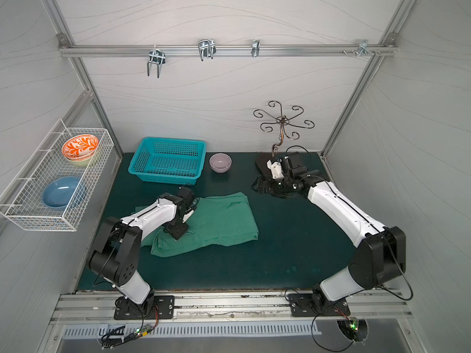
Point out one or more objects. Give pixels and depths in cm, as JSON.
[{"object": "teal plastic basket", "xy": [184, 158], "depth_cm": 120.1}, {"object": "small pink bowl", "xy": [220, 162], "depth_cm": 114.5}]
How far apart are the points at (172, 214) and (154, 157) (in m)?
0.647
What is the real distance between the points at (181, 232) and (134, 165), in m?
0.454
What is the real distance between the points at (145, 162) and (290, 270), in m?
0.859
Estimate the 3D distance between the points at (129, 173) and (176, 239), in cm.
41.1
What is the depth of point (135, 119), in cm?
109.9
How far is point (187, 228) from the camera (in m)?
0.832
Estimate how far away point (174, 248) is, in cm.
86.6
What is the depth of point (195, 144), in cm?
115.7
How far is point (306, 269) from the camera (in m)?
0.829
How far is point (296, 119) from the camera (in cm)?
93.0
